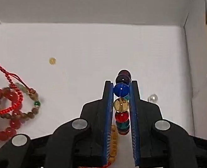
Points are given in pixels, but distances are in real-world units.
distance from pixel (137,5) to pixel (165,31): 2.4 inches
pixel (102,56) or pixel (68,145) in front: pixel (68,145)
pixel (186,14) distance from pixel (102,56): 5.2 inches
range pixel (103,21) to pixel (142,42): 2.7 inches
